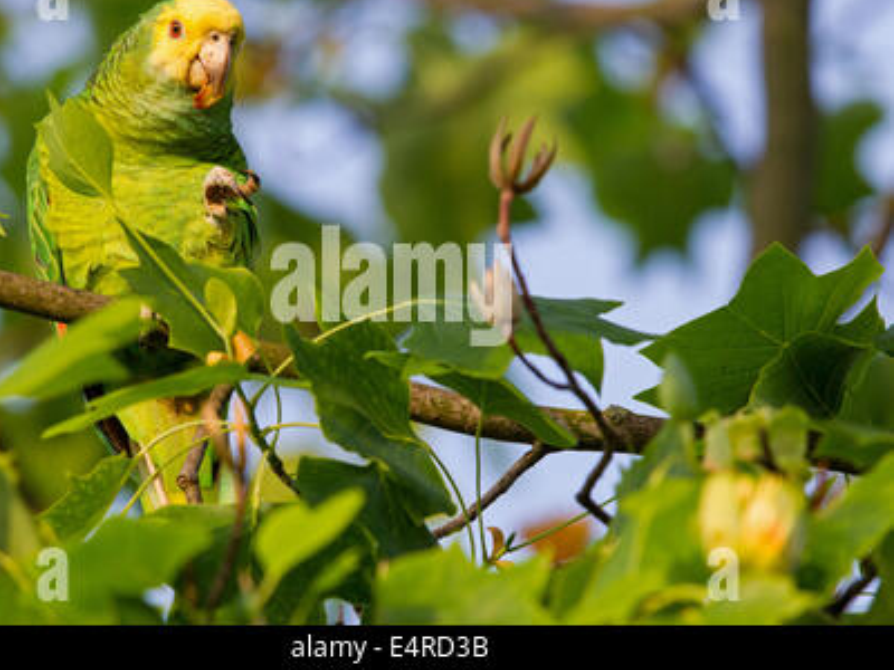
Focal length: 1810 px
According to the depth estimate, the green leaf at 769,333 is 1.193 meters from the camera.
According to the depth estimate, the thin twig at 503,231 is 1.047 meters from the camera.
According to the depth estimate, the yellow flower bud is 0.997 meters from the camera.
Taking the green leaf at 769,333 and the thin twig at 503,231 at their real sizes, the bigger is the thin twig.
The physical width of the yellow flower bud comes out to 0.061 meters.
